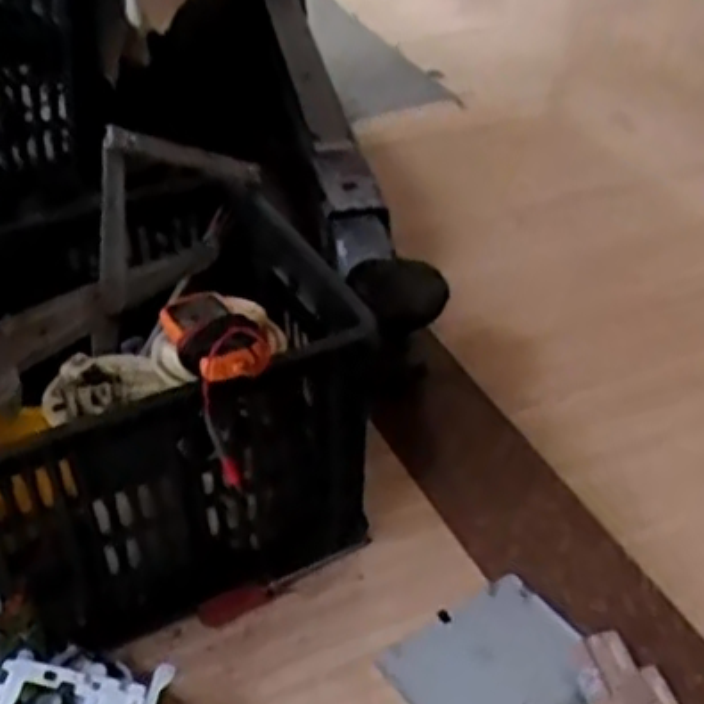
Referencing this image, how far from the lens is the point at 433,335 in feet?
4.321

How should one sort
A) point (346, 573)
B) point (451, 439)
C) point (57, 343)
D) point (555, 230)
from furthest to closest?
point (555, 230)
point (451, 439)
point (346, 573)
point (57, 343)

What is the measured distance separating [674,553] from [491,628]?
0.244m

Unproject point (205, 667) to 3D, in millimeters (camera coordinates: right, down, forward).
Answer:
(-137, 296, 951)

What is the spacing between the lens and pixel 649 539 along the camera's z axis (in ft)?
3.666

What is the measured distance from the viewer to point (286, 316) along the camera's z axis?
1.077 metres

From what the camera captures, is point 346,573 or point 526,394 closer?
point 346,573

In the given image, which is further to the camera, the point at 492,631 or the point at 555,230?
the point at 555,230

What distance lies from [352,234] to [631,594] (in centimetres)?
59.8

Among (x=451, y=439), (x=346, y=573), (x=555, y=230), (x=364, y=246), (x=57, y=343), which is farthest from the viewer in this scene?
(x=555, y=230)

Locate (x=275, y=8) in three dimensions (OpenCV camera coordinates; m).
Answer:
(-0.130, -0.583, 1.745)

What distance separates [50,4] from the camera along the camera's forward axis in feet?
3.589

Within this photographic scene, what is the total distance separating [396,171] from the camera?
1.723 metres

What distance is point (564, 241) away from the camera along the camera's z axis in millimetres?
1574

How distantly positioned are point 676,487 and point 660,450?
0.064 meters

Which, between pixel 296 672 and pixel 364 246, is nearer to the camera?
pixel 296 672

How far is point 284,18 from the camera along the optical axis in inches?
68.25

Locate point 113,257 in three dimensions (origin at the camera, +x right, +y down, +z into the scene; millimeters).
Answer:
(-233, -92, 996)

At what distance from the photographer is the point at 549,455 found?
1.216 metres

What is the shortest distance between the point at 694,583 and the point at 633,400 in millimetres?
295

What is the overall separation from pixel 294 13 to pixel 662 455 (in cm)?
100.0

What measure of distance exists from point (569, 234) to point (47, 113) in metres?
0.793

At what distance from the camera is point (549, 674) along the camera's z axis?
945 mm
